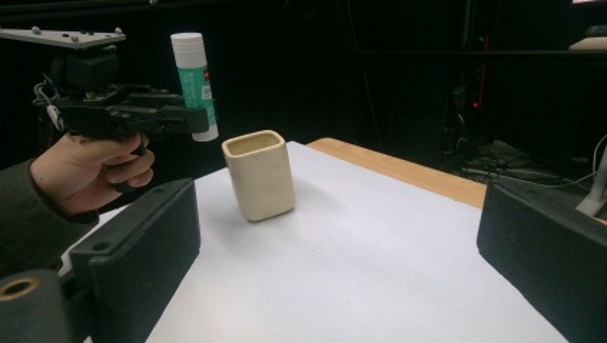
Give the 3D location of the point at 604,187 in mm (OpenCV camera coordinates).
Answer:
(1277, 65, 1306)

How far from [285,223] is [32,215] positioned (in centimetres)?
27.6

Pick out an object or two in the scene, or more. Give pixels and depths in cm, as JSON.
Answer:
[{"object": "cream square cup", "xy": [259, 176], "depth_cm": 41.8}, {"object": "glue stick", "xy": [193, 79], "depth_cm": 27.4}]

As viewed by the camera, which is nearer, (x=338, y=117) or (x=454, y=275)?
(x=454, y=275)

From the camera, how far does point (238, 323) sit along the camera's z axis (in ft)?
0.978

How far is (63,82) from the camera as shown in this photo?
27.4 cm

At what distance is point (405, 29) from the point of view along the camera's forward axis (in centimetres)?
156.0

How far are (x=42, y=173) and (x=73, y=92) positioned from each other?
0.086m

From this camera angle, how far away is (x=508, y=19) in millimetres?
1726

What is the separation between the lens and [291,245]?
1.296ft

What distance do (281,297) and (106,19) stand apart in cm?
103.9

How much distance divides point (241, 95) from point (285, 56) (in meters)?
0.263

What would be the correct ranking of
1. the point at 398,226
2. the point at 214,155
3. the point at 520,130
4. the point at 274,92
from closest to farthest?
the point at 398,226 < the point at 214,155 < the point at 274,92 < the point at 520,130

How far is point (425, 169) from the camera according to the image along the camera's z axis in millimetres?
567

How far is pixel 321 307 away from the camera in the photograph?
0.304 metres

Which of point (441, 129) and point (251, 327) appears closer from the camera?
point (251, 327)

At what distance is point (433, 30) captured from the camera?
4.887ft

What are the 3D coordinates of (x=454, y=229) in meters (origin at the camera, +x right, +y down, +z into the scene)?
(0.188, 0.071, 0.384)
